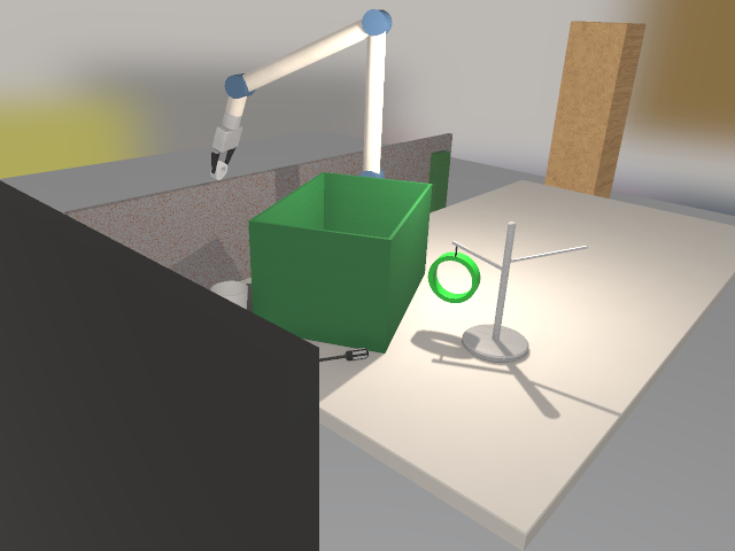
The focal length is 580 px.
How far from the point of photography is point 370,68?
1.31 meters

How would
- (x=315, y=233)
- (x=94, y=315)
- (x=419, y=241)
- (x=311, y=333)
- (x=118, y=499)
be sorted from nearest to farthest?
(x=94, y=315) < (x=118, y=499) < (x=315, y=233) < (x=311, y=333) < (x=419, y=241)

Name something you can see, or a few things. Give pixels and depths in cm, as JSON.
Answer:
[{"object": "screwdriver", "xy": [350, 355], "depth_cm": 101.9}]

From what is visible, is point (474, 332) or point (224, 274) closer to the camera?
point (474, 332)

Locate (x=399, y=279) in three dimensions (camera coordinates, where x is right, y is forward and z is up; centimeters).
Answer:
(5.9, 108.4, -0.7)

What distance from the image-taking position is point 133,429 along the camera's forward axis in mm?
412

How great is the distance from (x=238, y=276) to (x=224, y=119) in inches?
19.62

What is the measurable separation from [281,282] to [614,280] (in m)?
0.82

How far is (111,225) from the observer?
141.0cm

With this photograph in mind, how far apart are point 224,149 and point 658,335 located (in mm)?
1082

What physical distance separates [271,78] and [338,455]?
1.20 meters

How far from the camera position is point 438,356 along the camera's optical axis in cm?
105.4

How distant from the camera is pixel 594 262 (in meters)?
1.50

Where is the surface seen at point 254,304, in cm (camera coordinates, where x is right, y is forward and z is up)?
(-21.2, 109.5, -5.5)

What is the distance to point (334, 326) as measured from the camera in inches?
41.89

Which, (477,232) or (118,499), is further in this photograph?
(477,232)

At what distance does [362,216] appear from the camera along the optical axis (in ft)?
4.50

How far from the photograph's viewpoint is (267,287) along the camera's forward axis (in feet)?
3.52
